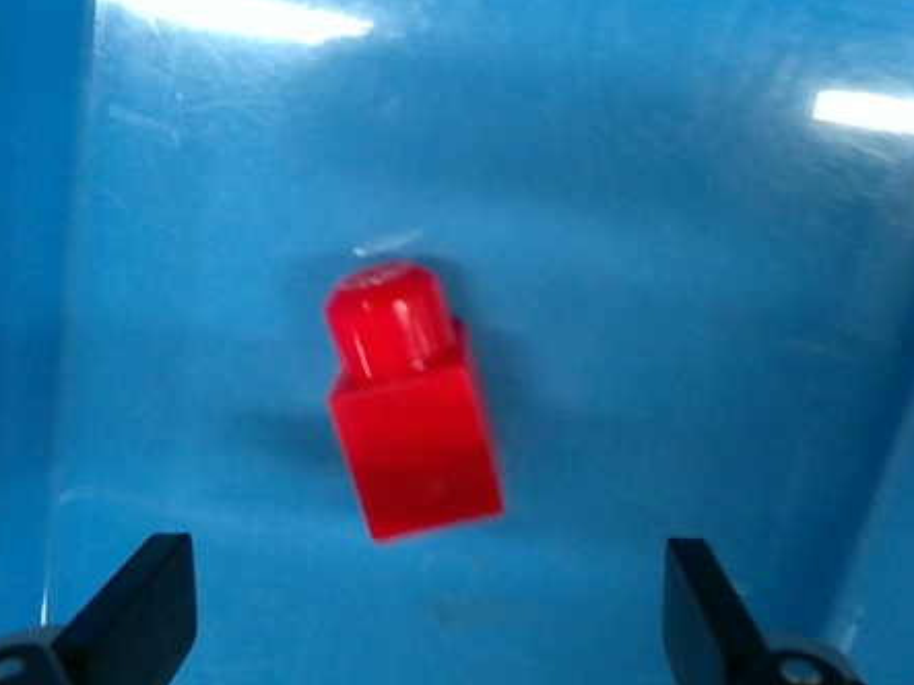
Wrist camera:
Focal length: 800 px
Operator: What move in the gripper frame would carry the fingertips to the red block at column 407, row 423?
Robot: left by 5 mm; up by 31 mm; forward by 11 mm
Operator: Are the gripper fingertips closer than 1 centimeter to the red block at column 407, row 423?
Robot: no
